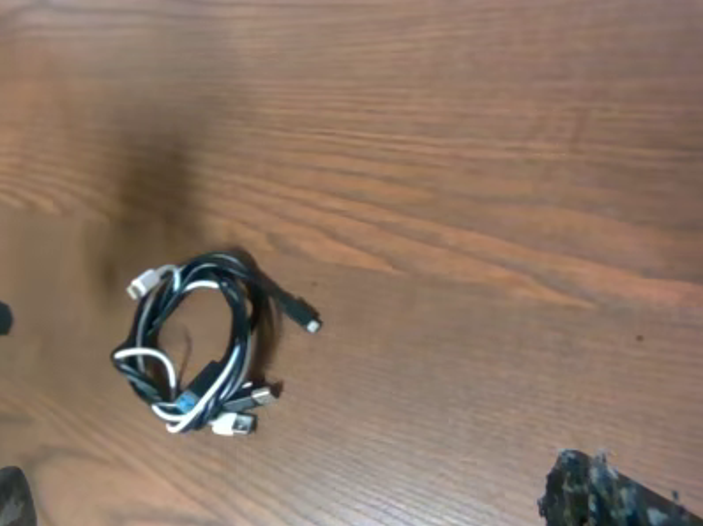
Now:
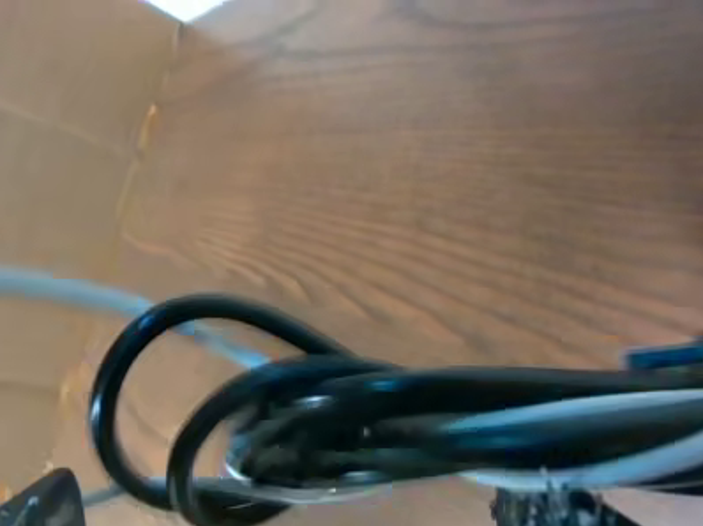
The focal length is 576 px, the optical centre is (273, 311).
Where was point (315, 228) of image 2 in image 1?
[70, 155]
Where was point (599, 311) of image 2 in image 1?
[269, 200]
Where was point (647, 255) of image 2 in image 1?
[297, 161]
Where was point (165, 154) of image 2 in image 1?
out of view
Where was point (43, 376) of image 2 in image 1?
out of view
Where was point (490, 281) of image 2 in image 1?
[203, 186]
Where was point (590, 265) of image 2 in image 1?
[265, 170]
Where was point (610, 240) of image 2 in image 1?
[277, 154]
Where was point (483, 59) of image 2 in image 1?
[206, 27]
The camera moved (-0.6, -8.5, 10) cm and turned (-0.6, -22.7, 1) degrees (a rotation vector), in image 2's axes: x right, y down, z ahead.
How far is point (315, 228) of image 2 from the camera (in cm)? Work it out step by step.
Same point in image 1: (70, 155)
Lens distortion: small
Corrected for the turn = (70, 155) rotated by (0.6, 22.7, -1) degrees = (303, 159)
Shift in y = 159 − 228 = -69 px
Pixels from centre = 159 − 311 = -152 px
Depth = (focal length × move down − pixels from centre × move ahead) ÷ shift = (576 × (-8.5) − (-152) × 10) ÷ (-69) = (-4896 − (-1520)) ÷ (-69) = -3376 ÷ (-69) = 48.9 cm
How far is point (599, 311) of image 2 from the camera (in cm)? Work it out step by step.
Same point in image 1: (269, 200)
Lens distortion: small
Corrected for the turn = (269, 200) rotated by (0.6, 22.7, -1) degrees = (507, 182)
Shift in y = 182 − 311 = -129 px
Pixels from centre = 182 − 311 = -129 px
Depth = (focal length × move down − pixels from centre × move ahead) ÷ shift = (576 × (-8.5) − (-129) × 10) ÷ (-129) = (-4896 − (-1290)) ÷ (-129) = -3606 ÷ (-129) = 28.0 cm
